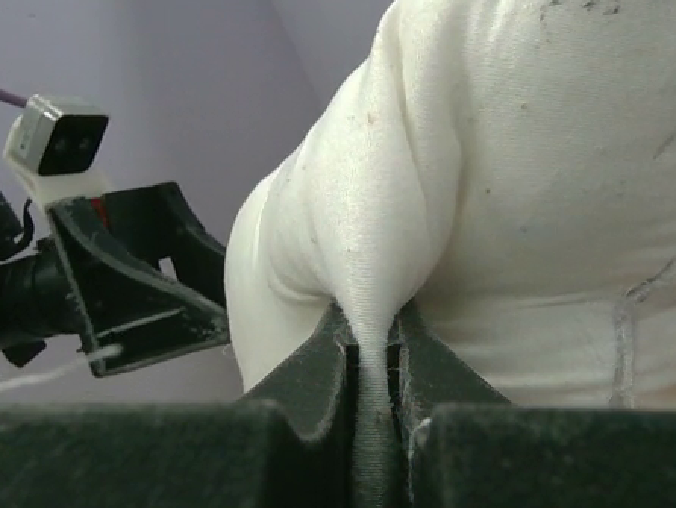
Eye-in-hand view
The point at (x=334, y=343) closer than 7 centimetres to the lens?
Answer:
no
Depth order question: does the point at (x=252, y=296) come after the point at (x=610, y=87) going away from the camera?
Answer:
yes
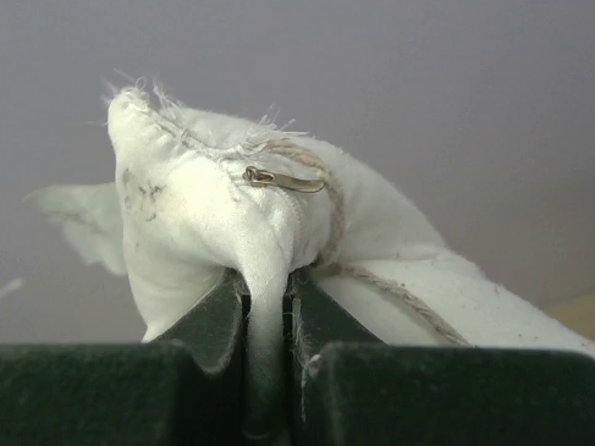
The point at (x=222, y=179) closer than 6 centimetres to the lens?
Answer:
no
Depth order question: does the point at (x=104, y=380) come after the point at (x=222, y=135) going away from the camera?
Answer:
no
